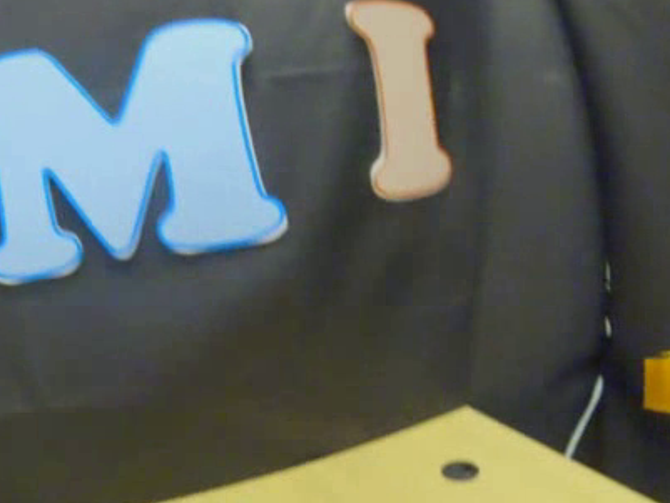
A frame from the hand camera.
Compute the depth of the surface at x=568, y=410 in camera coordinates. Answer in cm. It's roughly 101cm from the lens.
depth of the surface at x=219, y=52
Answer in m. About 0.68m.
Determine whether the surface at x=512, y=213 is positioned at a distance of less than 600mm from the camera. nope
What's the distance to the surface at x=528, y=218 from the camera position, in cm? Depth: 88cm.
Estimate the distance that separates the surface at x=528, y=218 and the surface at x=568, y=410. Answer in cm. That's roughly 48cm.
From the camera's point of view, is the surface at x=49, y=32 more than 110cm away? nope
